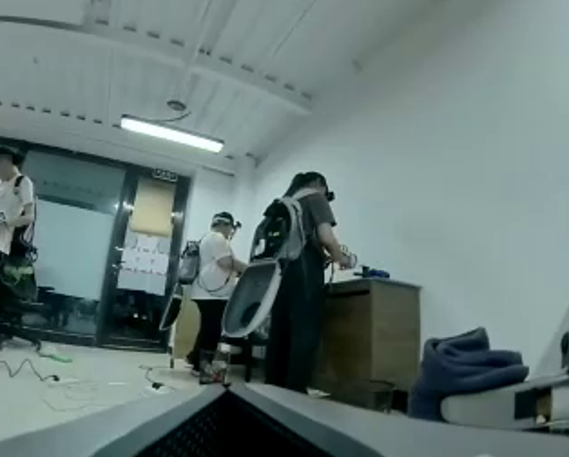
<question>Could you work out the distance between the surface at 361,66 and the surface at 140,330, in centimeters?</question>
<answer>~379.5 cm</answer>
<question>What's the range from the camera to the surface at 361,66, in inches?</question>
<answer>96.2 in, roughly.</answer>
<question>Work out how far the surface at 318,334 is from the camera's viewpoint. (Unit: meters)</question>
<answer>Somewhere near 1.432 m.</answer>
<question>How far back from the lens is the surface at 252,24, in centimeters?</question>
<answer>Approximately 217.1 cm.</answer>
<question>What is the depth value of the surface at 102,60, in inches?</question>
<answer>I'd say 86.8 in.</answer>
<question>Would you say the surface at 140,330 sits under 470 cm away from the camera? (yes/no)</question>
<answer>Yes</answer>
